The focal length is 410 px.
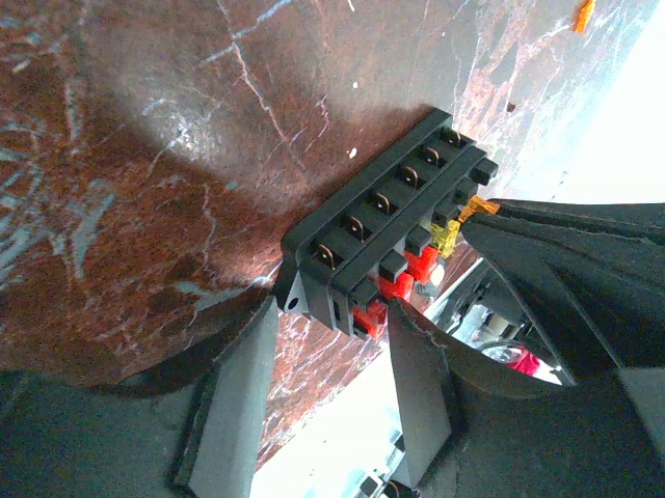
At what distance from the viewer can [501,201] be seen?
0.16 metres

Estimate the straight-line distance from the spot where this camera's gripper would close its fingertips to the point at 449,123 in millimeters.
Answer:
92

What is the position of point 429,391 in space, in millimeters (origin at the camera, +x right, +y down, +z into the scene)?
(20, 29, 83)

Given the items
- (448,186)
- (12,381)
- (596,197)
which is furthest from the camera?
(596,197)

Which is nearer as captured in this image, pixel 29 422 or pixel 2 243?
pixel 29 422

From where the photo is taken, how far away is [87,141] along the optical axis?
0.234 ft

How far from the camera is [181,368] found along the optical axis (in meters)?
0.08

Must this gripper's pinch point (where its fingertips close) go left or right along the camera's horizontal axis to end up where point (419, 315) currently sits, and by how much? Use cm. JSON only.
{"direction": "right", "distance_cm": 3.2}

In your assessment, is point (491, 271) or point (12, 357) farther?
point (491, 271)

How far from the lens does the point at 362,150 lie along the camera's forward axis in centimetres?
14.3

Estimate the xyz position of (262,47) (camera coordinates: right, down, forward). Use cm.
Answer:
(-1.6, -4.5, 8.8)

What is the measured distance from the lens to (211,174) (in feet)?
0.32

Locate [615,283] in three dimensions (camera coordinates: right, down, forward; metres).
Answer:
(0.086, 0.010, 0.123)

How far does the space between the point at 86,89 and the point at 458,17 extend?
129 millimetres

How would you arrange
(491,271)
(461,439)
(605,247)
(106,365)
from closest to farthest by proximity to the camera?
(461,439) < (106,365) < (605,247) < (491,271)

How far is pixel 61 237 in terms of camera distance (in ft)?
0.25

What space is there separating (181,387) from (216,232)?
5.1 centimetres

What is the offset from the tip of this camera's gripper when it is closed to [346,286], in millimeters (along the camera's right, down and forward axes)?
(10, -6, -21)

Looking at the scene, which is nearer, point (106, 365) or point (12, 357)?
point (12, 357)

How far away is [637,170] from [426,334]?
0.68 m

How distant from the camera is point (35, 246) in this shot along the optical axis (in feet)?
0.24

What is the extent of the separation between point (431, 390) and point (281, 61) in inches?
3.17

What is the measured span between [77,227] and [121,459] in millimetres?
48

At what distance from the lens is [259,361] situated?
0.12 m

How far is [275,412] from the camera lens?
21.6cm

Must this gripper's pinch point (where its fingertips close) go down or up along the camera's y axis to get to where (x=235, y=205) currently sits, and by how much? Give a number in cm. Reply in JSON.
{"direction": "up", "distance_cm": 3.0}

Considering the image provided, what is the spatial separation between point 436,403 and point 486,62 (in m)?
0.17
